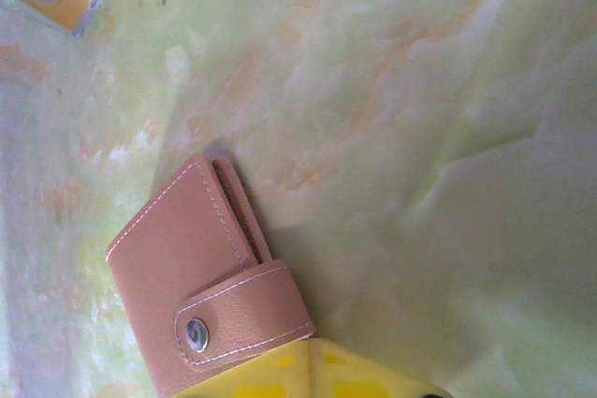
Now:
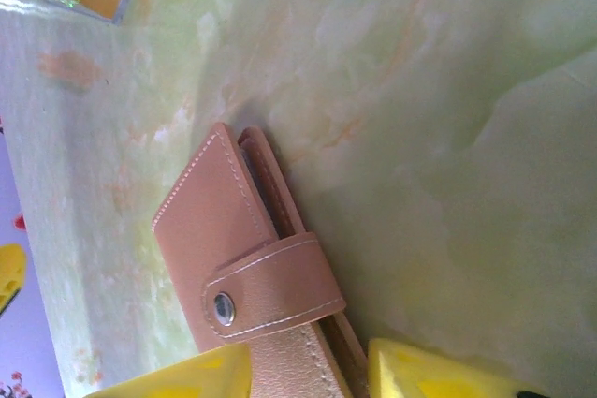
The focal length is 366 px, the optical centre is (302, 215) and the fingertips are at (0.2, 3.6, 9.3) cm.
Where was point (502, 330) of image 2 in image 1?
[438, 367]
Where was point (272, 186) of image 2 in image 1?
[240, 217]
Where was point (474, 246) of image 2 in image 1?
[417, 292]
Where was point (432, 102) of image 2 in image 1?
[388, 163]
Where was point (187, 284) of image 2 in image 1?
[149, 309]
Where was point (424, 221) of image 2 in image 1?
[375, 265]
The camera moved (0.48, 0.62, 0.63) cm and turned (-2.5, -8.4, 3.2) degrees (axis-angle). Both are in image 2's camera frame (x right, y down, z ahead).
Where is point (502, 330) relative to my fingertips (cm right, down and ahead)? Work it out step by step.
In image 1: (438, 367)
Lens distortion: small
Corrected for the turn = (438, 367) rotated by (2.5, 8.4, -3.2) degrees = (509, 349)
Shift in y = 349 - 330 = 19 px
Pixels from centre = 349 - 215 = 134 px
Depth = (focal length * move down - pixels from centre * move ahead) / shift = (366 * 0.62 - 134 * 0.63) / 19 = (226.92 - 84.42) / 19 = 142.5 / 19 = 7.5 cm
Right of the camera = (x - centre x) * depth / focal length = (502 - 302) * 7.5 / 366 = 4.1 cm
Down from the camera = (y - centre y) * depth / focal length = (330 - 215) * 7.5 / 366 = 2.4 cm
Offset = (right, down, depth) - fingertips = (4.1, 2.4, 7.5) - (0.2, 3.6, 9.3) = (3.9, -1.2, -1.8) cm
Between the fingers? maybe
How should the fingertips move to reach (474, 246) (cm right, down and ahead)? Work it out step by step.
In image 1: (417, 292)
Lens distortion: small
Corrected for the turn = (417, 292) rotated by (2.5, 8.4, -3.2) degrees = (482, 271)
Shift in y = 271 - 246 = 25 px
Pixels from centre = 271 - 215 = 56 px
Depth = (focal length * move down - pixels from centre * move ahead) / shift = (366 * 0.62 - 56 * 0.63) / 25 = (226.92 - 35.28) / 25 = 191.64 / 25 = 7.7 cm
Right of the camera = (x - centre x) * depth / focal length = (474 - 302) * 7.7 / 366 = 3.6 cm
Down from the camera = (y - centre y) * depth / focal length = (246 - 215) * 7.7 / 366 = 0.7 cm
Offset = (right, down, depth) - fingertips = (3.6, 0.7, 7.7) - (0.2, 3.6, 9.3) = (3.4, -2.9, -1.6) cm
Between the fingers? no
